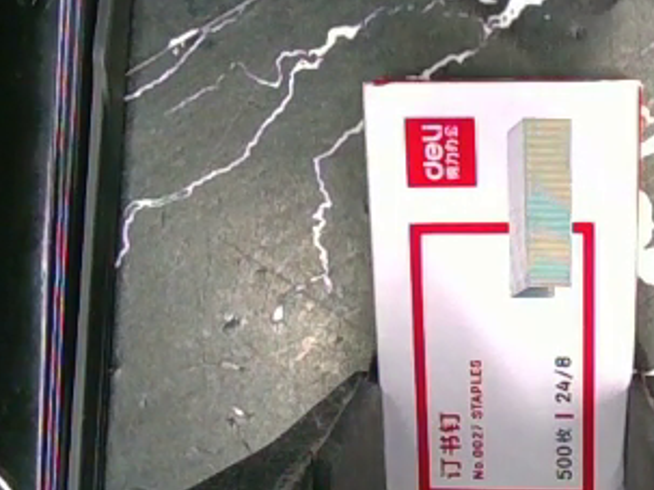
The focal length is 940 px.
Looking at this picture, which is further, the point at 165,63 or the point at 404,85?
the point at 165,63

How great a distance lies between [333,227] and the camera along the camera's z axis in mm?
152

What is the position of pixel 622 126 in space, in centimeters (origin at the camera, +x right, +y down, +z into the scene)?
(4.1, -1.7, 12.7)

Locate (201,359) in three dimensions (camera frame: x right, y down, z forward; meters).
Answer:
(-0.019, 0.019, 0.160)

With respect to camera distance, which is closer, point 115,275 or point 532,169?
point 532,169

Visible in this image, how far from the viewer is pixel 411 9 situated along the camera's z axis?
0.477ft

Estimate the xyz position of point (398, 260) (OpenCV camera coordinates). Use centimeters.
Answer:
(1.1, 0.2, 13.8)

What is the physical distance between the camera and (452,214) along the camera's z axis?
0.135 meters

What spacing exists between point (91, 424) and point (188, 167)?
0.044 meters

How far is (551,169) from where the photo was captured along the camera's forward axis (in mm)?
130

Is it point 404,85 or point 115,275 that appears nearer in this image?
point 404,85

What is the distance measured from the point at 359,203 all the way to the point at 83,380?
5.1 cm

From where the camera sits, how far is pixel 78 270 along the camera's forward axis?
0.157 metres

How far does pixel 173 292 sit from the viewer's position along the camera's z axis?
0.160 m

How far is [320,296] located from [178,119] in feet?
0.115

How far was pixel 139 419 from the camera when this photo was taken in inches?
6.46

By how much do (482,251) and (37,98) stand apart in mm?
69

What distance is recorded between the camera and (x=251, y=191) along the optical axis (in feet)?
0.507

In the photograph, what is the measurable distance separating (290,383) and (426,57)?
5.7cm

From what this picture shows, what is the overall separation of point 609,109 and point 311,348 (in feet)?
0.203

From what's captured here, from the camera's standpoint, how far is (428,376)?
14.0cm
